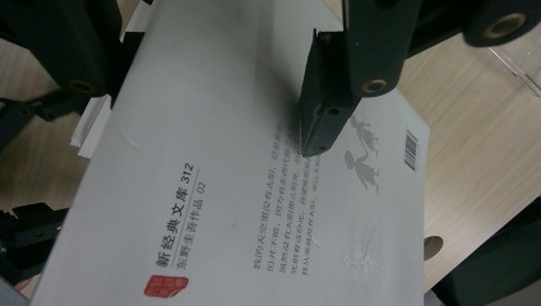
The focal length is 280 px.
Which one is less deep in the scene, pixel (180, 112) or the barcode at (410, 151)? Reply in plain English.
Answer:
It looks like pixel (180, 112) is nearer.
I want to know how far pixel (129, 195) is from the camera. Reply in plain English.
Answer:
Pixel (129, 195) sits about 6.6cm away.
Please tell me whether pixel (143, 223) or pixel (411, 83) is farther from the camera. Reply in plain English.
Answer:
Pixel (411, 83), I'd say.
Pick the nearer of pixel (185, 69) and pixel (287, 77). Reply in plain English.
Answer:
Pixel (185, 69) is nearer.
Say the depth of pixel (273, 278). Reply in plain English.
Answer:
Roughly 9.4cm.
